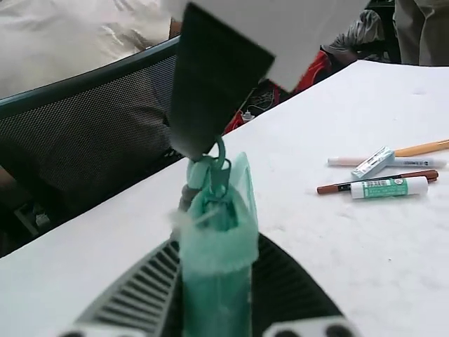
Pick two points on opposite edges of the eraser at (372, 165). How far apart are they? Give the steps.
Physical size ≈ 6.0 cm
Opposite edges: (355, 178), (392, 150)
Size in pixels = √((392 - 355)² + (178 - 150)²) = 46 px
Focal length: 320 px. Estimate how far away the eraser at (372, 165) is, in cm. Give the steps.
Depth = focal length · physical size / size in pixels = 320 · 6.0 / 46 = 41.7 cm
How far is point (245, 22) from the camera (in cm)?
7.3
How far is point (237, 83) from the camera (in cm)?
8.4
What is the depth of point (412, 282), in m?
0.29
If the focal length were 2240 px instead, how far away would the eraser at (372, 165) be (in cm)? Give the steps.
Depth = focal length · physical size / size in pixels = 2240 · 6.0 / 46 = 292.2 cm
